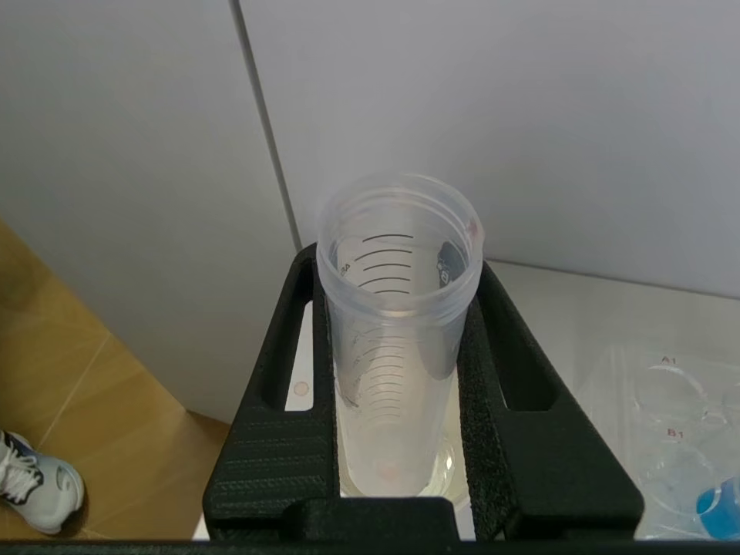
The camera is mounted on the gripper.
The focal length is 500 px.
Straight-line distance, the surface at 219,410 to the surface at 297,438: 1.082 meters.
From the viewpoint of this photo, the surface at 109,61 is 0.327 meters away.
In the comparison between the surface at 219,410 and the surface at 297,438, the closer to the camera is the surface at 297,438.
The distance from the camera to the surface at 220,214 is 0.442 meters.
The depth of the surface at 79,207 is 0.506 meters.
